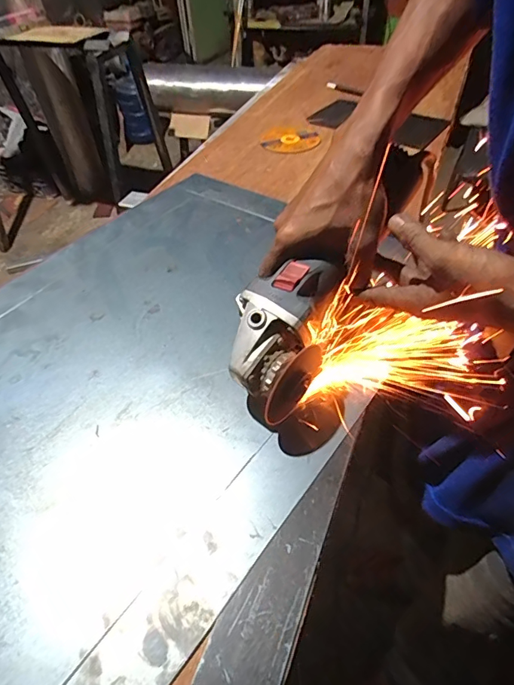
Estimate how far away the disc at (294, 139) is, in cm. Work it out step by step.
Opposite edges: (260, 141), (320, 141)
Actual size ≈ 10.6 cm
Apparent size = 320 - 260 = 60 px
Focal length ≈ 450 px
Distance from the camera = focal length × actual size / apparent size = 450 × 10.6 / 60 = 79.5 cm
